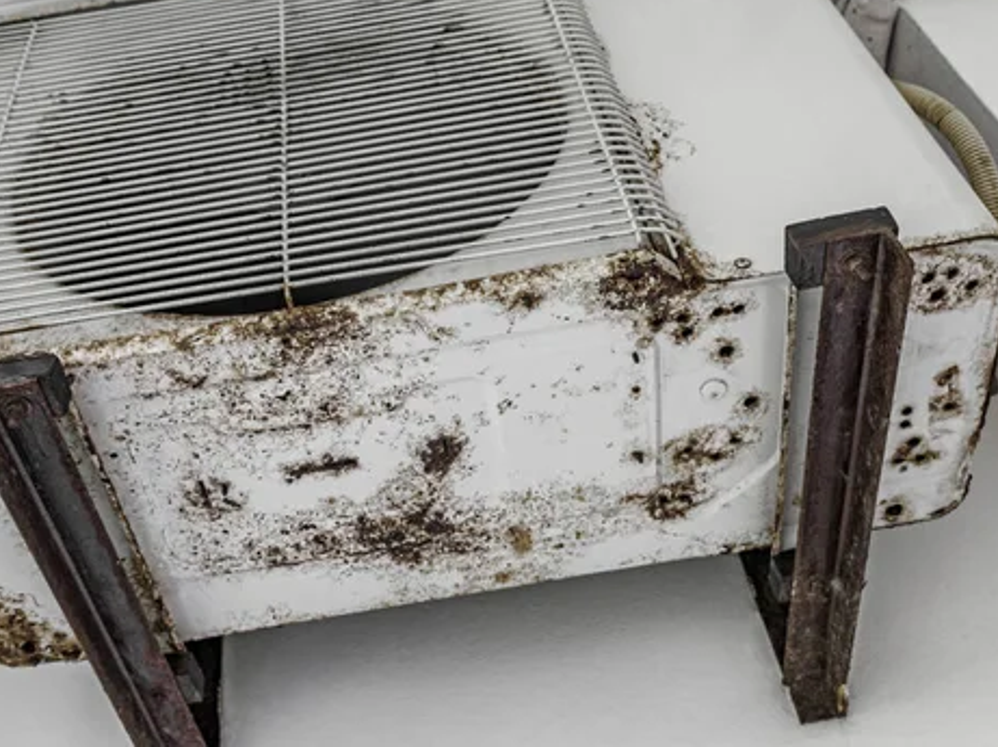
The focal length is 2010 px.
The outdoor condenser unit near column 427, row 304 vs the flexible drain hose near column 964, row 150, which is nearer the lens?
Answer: Closer: the outdoor condenser unit
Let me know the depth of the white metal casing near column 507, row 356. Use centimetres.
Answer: Roughly 133.7 cm from the viewpoint.
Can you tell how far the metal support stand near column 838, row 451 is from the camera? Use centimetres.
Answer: Close to 136.5 cm.
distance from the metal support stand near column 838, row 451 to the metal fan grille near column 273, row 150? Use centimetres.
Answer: About 45.2 cm, straight-line.
